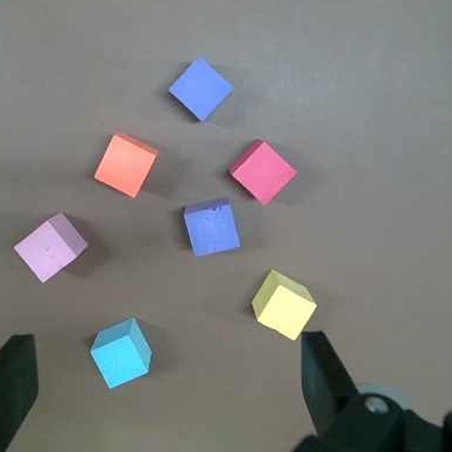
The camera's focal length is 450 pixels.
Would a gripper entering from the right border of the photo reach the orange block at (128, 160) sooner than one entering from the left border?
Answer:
No
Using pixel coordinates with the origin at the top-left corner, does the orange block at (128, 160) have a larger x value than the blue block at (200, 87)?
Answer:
No
